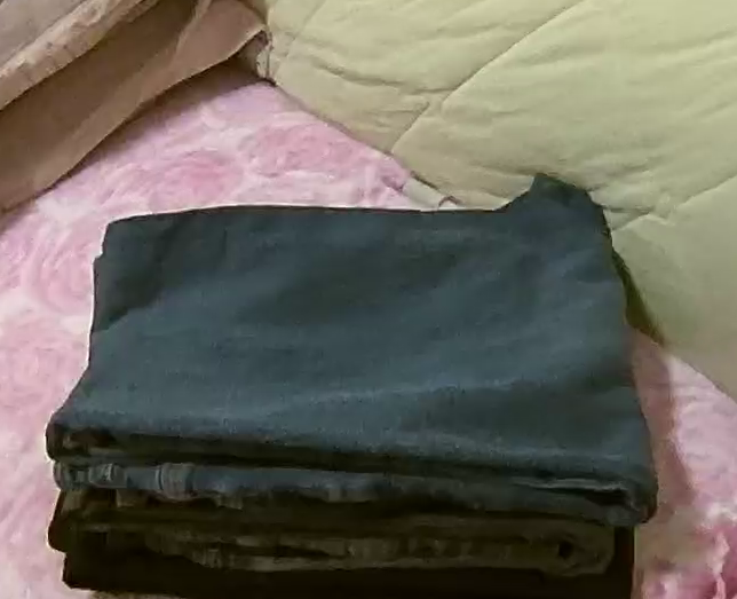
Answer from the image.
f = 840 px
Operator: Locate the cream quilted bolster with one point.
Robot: (628,46)
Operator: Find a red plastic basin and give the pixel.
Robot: No red plastic basin in view, so I can't say.
